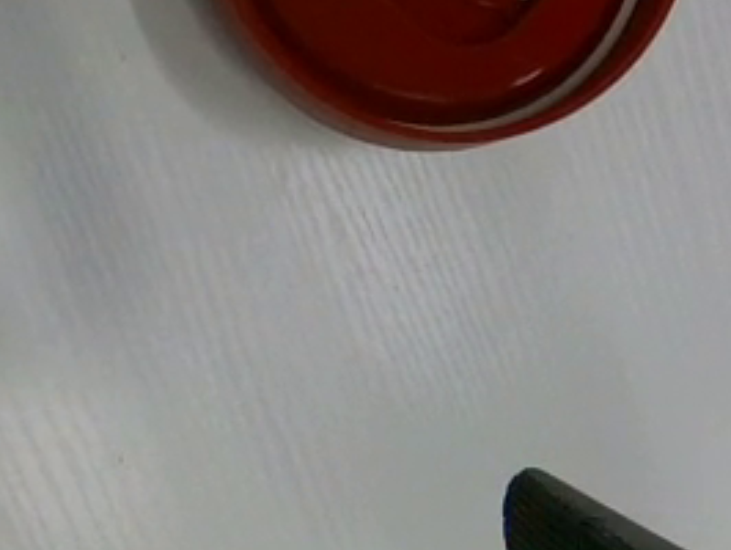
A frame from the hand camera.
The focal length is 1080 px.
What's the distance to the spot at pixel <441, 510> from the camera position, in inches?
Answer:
About 12.4 in.
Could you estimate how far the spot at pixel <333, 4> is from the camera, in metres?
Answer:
About 0.258 m.
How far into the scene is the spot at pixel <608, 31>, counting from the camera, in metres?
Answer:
The spot at pixel <608, 31> sits about 0.277 m away.
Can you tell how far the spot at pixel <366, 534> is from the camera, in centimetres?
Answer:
The camera is 30.4 cm from the spot at pixel <366, 534>.
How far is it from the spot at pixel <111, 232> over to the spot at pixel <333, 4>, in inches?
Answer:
Just about 3.0 in.
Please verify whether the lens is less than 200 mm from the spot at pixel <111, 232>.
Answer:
no
